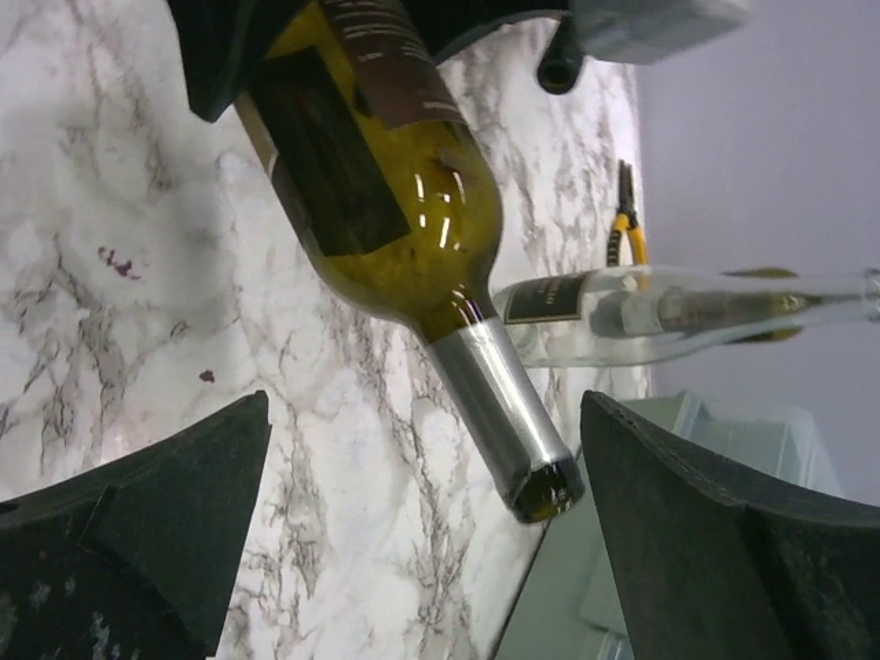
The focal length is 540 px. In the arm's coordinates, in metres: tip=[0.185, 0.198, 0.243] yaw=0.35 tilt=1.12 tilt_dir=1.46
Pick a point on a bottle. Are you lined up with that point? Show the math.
Bottle: pixel (371, 157)
Where the gripper would land if it went straight down: (170, 390)
Offset right in the picture ≈ -0.002 m
Offset up in the picture ≈ 0.075 m
Picture right, in the arm's axes = (cos(yaw), sin(yaw)) = (cos(0.35), sin(0.35)) = (0.939, 0.343)
Picture up, in the arm's axes = (-sin(yaw), cos(yaw)) = (-0.343, 0.939)
Move = offset right · picture right + offset up · picture up = -0.002 · (0.939, 0.343) + 0.075 · (-0.343, 0.939) = (-0.028, 0.070) m
New position = tip + move = (0.185, 0.198) + (-0.028, 0.070) = (0.157, 0.268) m
Length of the move = √((-0.028)² + 0.070²) = 0.075 m
Lined up (within 0.02 m)? 0.075 ≥ 0.02, so no
